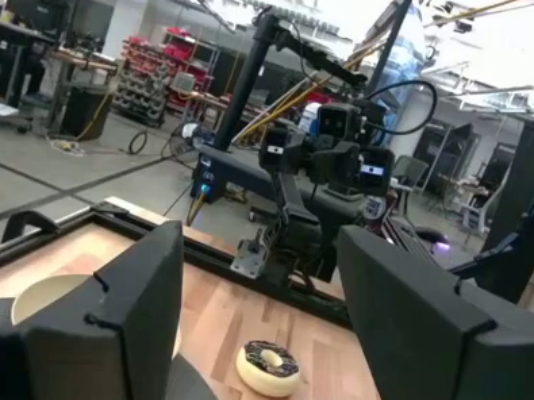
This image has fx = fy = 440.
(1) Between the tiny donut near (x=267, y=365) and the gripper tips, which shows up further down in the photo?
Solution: the tiny donut near (x=267, y=365)
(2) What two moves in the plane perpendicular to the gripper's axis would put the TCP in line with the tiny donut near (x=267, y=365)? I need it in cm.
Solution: right: 3.1 cm, then down: 29.9 cm
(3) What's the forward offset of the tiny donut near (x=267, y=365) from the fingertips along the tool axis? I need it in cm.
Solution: roughly 26.4 cm
